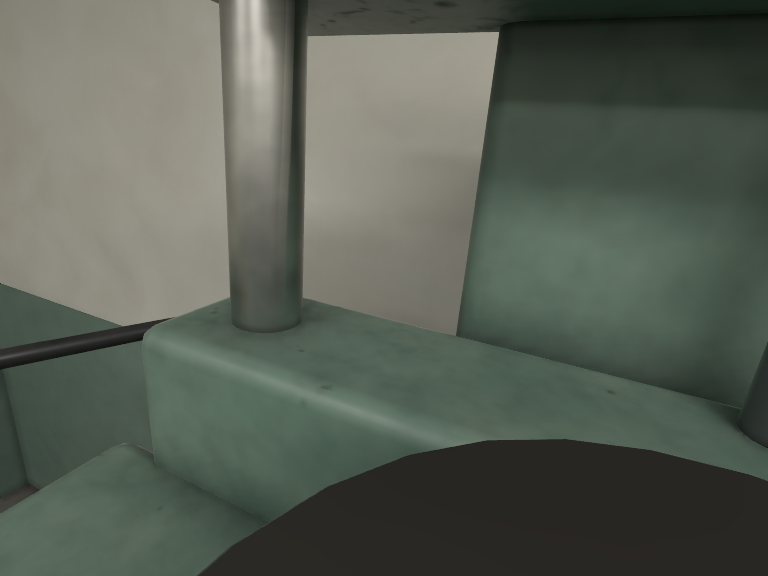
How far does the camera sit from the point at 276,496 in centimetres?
29.9

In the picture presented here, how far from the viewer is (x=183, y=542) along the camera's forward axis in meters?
0.29

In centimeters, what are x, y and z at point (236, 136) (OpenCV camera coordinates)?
(-9.7, -10.0, 28.5)

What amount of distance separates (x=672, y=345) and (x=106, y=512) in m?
0.42

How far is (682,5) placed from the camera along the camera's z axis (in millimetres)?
248

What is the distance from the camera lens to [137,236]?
1430mm

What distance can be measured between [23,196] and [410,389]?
78.75 inches

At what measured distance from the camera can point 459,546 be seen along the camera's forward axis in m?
0.07

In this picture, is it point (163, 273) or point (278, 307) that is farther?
point (163, 273)

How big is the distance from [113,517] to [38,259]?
186.1cm

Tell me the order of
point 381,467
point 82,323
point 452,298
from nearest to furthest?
point 381,467 → point 452,298 → point 82,323

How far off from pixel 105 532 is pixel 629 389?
1.196 feet

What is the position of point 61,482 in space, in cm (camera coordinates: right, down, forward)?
(-24.5, 14.8, 33.0)

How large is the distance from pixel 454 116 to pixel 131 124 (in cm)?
100.3

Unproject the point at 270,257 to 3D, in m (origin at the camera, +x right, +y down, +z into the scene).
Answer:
(-0.081, -0.022, 0.310)

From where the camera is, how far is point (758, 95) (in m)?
0.26

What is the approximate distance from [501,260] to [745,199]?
0.16 m

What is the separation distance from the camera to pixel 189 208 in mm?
1297

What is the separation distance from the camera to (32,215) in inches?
65.26

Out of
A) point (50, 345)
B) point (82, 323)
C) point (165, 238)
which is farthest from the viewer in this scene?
point (82, 323)

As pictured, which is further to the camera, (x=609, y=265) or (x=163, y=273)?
(x=163, y=273)

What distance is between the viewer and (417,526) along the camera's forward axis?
0.08 m

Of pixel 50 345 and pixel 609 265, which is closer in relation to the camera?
pixel 609 265
